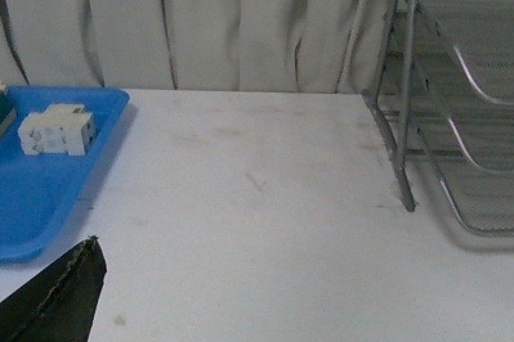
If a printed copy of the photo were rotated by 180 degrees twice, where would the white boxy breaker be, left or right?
Left

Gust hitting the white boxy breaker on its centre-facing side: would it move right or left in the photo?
Left

